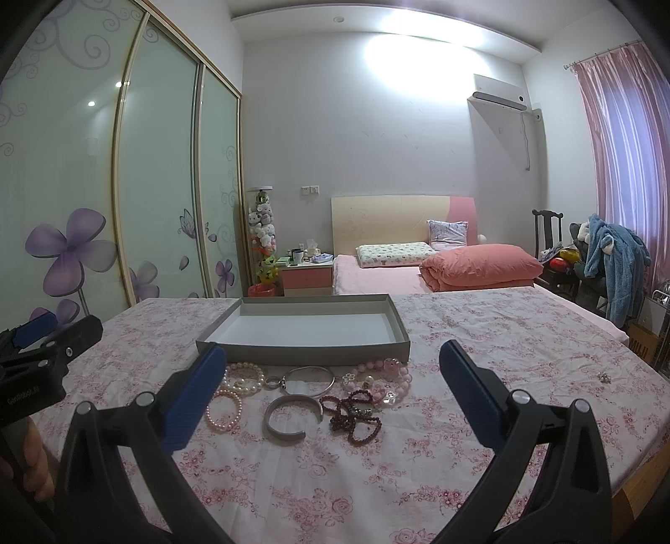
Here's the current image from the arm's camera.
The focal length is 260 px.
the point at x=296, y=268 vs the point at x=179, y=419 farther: The point at x=296, y=268.
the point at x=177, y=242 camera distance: 54.8 inches.
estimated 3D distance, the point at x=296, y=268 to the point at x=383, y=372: 76.7 inches.
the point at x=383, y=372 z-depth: 13.1 inches.
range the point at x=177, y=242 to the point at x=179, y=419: 64.4 inches.
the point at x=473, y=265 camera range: 50.1 inches.
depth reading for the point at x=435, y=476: 6.3 inches.
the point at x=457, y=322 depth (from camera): 17.7 inches.
